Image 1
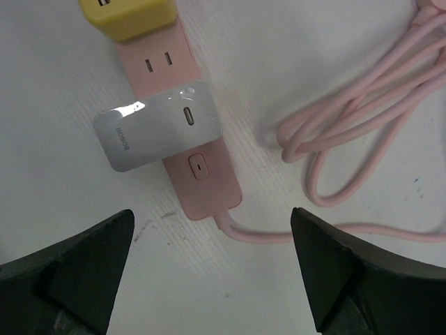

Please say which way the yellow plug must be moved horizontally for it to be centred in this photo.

right

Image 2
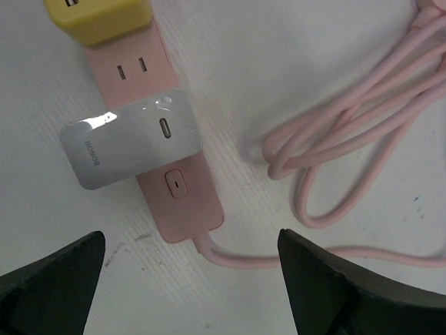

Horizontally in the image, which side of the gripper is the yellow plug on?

left

